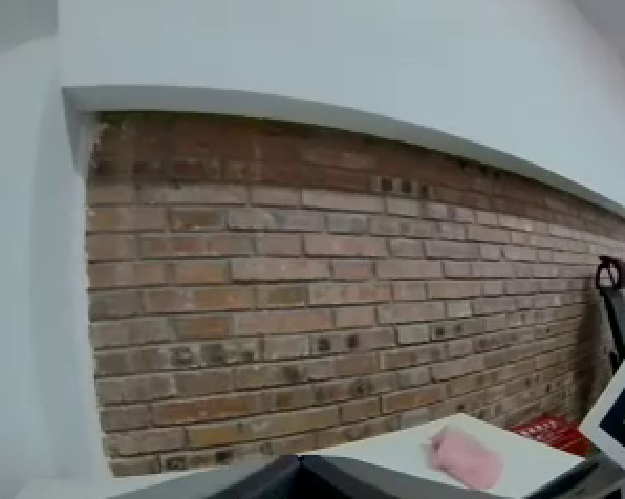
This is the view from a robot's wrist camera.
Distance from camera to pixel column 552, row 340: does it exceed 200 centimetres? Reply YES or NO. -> NO.
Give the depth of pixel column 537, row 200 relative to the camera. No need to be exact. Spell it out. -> One hundred twenty-one centimetres.
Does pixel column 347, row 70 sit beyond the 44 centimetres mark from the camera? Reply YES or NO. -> YES.
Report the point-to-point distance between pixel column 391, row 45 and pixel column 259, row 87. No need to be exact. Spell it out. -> Forty-one centimetres.
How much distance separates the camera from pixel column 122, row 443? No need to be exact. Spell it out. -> Fifty centimetres.
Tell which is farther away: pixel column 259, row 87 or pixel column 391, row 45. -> Pixel column 391, row 45.
